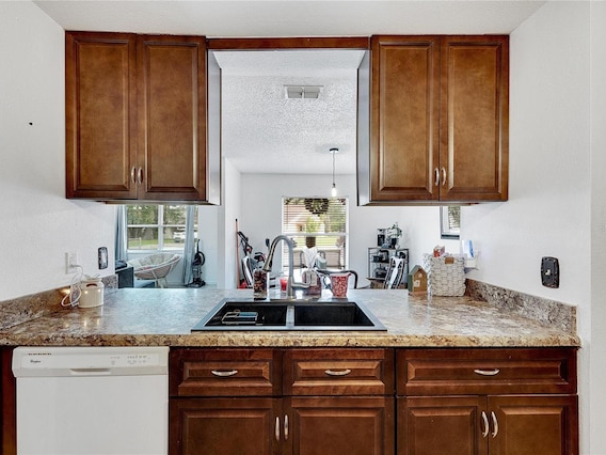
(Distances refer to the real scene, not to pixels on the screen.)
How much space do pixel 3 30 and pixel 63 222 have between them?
84 centimetres

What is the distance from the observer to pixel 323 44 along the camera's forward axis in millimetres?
1839

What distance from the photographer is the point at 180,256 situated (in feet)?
24.5

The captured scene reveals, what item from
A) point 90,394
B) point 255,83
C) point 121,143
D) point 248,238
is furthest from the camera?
point 248,238

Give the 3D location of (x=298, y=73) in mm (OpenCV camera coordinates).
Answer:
(-31, -952, 2252)

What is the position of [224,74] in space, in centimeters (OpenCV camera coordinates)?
(-50, -97, 230)

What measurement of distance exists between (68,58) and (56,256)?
97cm

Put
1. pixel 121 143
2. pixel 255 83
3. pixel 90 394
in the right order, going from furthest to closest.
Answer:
pixel 255 83
pixel 121 143
pixel 90 394

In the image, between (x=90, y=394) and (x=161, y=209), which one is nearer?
(x=90, y=394)

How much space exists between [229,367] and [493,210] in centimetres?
155

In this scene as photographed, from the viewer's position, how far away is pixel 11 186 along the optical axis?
145 cm

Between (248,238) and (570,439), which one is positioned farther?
(248,238)

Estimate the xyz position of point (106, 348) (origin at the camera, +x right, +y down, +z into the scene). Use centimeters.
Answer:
(-75, 46, 137)

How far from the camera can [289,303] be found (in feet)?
6.44

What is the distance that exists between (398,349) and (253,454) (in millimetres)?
681

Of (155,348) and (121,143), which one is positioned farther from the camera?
(121,143)

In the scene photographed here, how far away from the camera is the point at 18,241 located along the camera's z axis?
1.50m

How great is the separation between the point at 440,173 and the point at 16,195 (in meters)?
1.88

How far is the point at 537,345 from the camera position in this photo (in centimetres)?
140

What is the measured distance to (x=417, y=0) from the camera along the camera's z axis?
5.06 feet

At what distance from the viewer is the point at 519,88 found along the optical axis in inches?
67.9

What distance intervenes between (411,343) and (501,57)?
1447mm

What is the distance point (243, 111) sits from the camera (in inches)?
133
